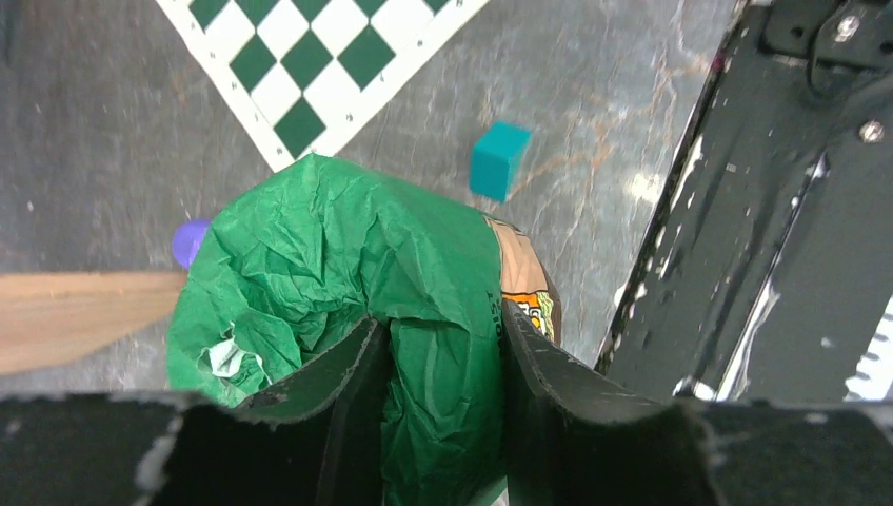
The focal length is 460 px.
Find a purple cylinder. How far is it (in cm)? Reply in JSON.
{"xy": [191, 232], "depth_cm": 32.9}
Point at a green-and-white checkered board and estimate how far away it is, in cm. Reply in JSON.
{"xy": [308, 62], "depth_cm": 34.7}
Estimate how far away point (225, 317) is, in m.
0.142
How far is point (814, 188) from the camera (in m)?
0.238
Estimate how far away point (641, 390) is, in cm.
26.6
